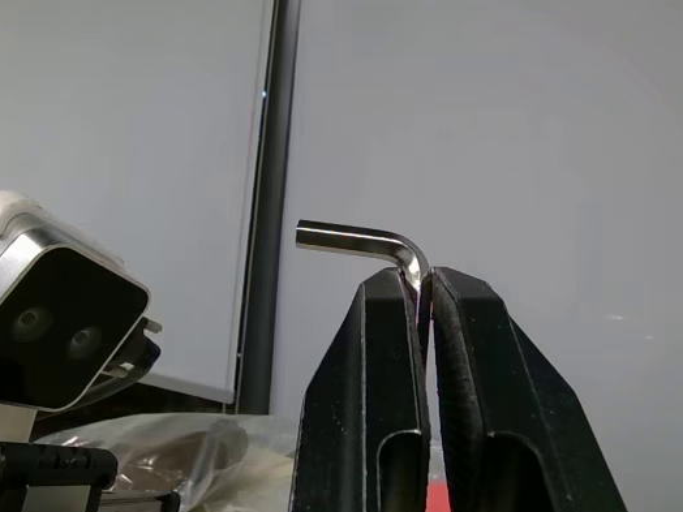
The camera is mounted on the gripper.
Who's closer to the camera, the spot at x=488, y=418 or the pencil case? I can't tell, because I don't see any pencil case.
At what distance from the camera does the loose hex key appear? 109mm
